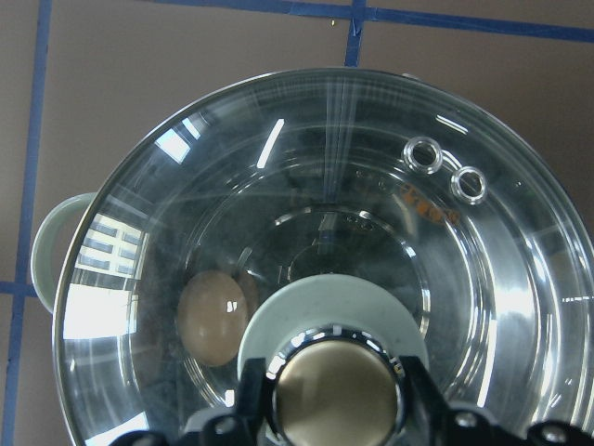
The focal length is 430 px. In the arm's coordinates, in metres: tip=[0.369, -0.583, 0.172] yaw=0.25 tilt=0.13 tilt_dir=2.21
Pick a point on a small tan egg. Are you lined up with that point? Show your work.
Small tan egg: pixel (213, 307)
Spot straight below the gripper: (331, 381)
Error right in the image ≈ -0.069 m
Error up in the image ≈ 0.012 m
Image right, in the arm's axes = (cos(yaw), sin(yaw)) = (cos(0.25), sin(0.25)) = (0.969, 0.247)
Image up, in the arm's axes = (-sin(yaw), cos(yaw)) = (-0.247, 0.969)
Move = error right * image right + error up * image up = -0.069 * (0.969, 0.247) + 0.012 * (-0.247, 0.969) = (-0.070, -0.005) m
Goal = tip + move = (0.369, -0.583) + (-0.070, -0.005) = (0.299, -0.588) m
Length of the move = sqrt((-0.070)^2 + (-0.005)^2) = 0.070 m
Lined up (within 0.02 m)? 0.070 >= 0.02, so no
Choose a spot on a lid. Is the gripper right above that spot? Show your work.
Lid: pixel (369, 176)
Spot straight below the gripper: (331, 381)
Error right in the image ≈ 0.027 m
Error up in the image ≈ 0.090 m
Image right, in the arm's axes = (cos(yaw), sin(yaw)) = (cos(0.25), sin(0.25)) = (0.969, 0.247)
Image up, in the arm's axes = (-sin(yaw), cos(yaw)) = (-0.247, 0.969)
Move = error right * image right + error up * image up = 0.027 * (0.969, 0.247) + 0.090 * (-0.247, 0.969) = (0.004, 0.094) m
Goal = tip + move = (0.369, -0.583) + (0.004, 0.094) = (0.373, -0.489) m
Length of the move = sqrt(0.004^2 + 0.094^2) = 0.094 m
Lined up (within 0.02 m)? 0.094 >= 0.02, so no
